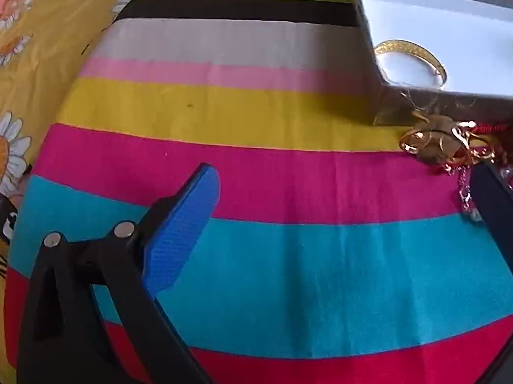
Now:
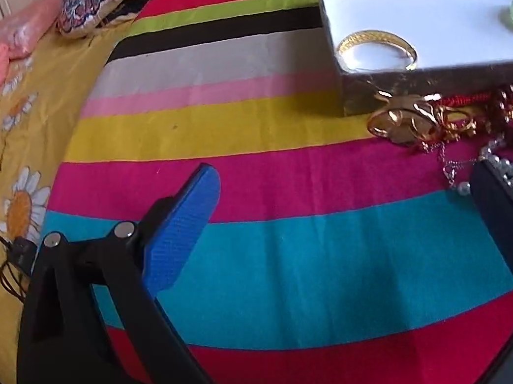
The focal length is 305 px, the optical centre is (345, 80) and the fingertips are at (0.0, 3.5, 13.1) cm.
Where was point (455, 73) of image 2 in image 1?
[481, 101]
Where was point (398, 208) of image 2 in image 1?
[419, 227]
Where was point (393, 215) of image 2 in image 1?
[414, 233]
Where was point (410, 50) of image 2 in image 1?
[439, 68]
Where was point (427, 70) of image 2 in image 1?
[459, 94]
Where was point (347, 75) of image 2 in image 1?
[388, 86]
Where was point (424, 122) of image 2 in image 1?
[453, 144]
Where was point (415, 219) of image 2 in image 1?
[435, 239]
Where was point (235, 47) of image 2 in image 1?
[261, 31]
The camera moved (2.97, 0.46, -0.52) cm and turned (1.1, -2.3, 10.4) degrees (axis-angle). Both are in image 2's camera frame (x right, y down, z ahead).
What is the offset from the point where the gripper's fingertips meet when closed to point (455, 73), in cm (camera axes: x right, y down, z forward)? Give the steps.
Same point in image 1: (481, 101)
Lens distortion: too large to triangulate
Depth ≈ 17.8 cm
Right of the camera ≈ 6.7 cm
Down from the camera ≈ -0.5 cm
From the fingertips = (right, down, depth) − fingertips = (6.7, -0.5, 17.8) − (0.0, 3.5, 13.1) = (6.7, -4.0, 4.7) cm
Would the fingertips close on that exact spot? no
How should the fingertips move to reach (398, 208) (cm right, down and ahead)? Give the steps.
Same point in image 1: (419, 227)
Lens distortion: too large to triangulate
Depth ≈ 14.0 cm
Right of the camera ≈ 2.6 cm
Down from the camera ≈ 6.4 cm
From the fingertips = (right, down, depth) − fingertips = (2.6, 6.4, 14.0) − (0.0, 3.5, 13.1) = (2.6, 2.9, 0.9) cm
Would the fingertips close on that exact spot? no
